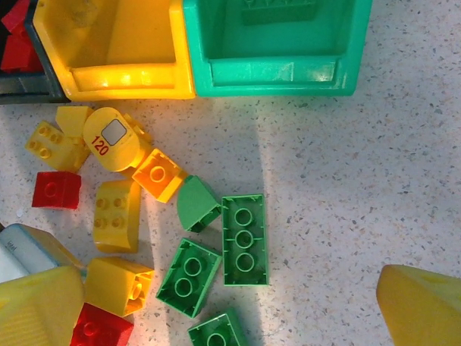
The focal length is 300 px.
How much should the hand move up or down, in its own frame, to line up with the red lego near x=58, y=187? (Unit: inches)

2.1 in down

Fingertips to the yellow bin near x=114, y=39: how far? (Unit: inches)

~11.6 in

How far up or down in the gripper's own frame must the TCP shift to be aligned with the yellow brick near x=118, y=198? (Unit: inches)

2.2 in down

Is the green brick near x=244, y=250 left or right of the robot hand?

right

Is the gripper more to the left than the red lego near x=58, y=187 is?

nope

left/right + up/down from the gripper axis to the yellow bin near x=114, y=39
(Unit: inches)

4.6 in left and 2.3 in up

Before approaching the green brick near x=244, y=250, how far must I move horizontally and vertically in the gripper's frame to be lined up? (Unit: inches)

0.5 in right and 3.0 in down

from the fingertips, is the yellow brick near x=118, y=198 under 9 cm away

nope

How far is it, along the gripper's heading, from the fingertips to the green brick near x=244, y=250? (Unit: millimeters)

~102 mm

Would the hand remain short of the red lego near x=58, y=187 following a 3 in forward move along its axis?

yep

